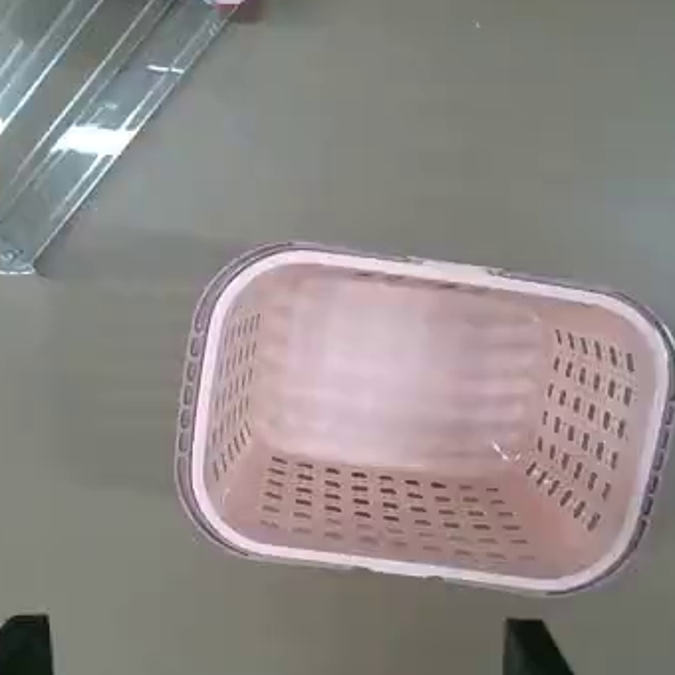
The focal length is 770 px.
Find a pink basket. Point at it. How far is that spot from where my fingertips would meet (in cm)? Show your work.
Where the fingertips would meet: at (282, 630), depth ≈ 15.6 cm
Pink basket: at (429, 417), depth ≈ 64.4 cm
Ahead = object depth - fingertip depth = 64.4 - 15.6 = 48.8 cm
Right of the fingertips ≈ 9.7 cm
Down from the fingertips ≈ -1.9 cm
Total distance = √(ahead² + right² + down²) = √(48.8² + 9.7² + (-1.9)²) = 49.8 cm
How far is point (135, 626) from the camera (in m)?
0.681
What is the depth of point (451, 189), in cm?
61.5
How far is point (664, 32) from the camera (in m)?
0.595
